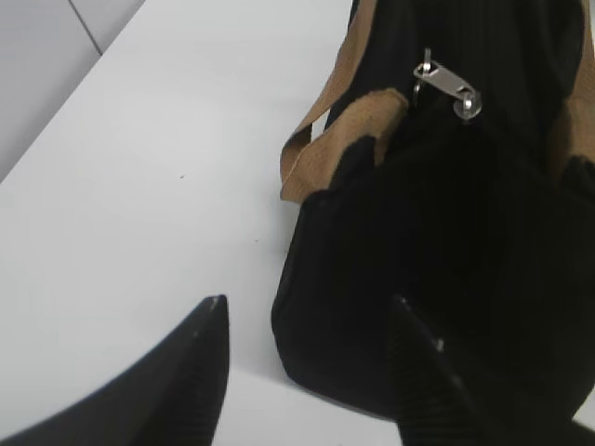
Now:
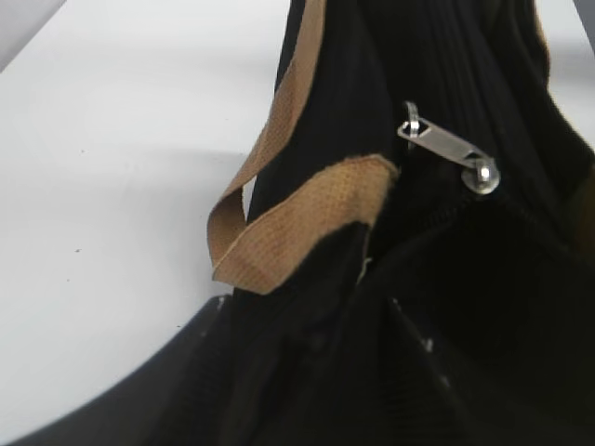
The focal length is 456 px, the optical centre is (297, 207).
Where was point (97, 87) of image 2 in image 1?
[197, 40]
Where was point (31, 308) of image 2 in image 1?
[146, 217]
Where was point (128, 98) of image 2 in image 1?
[222, 49]
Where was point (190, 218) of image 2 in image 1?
[269, 155]
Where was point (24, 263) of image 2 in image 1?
[141, 184]
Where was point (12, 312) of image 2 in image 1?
[132, 220]
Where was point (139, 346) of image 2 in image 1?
[225, 251]
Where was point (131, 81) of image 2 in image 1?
[225, 34]
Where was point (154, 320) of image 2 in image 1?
[237, 233]
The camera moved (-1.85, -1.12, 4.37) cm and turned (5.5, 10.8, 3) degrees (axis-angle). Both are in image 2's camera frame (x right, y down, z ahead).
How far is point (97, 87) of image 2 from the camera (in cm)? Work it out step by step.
In image 1: (197, 40)
Lens distortion: small
With the camera's turn undone = (197, 40) rotated by (-5.5, -10.8, -3) degrees = (98, 87)
Parallax in x = 98 - 97 = 1 px, too small to triangulate
Depth ≈ 40.1 cm
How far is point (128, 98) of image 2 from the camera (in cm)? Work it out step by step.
In image 1: (222, 49)
Lens distortion: small
With the camera's turn undone = (222, 49) rotated by (-5.5, -10.8, -3) degrees = (126, 96)
Parallax in x = 126 - 128 = -2 px, too small to triangulate
Depth ≈ 39.0 cm
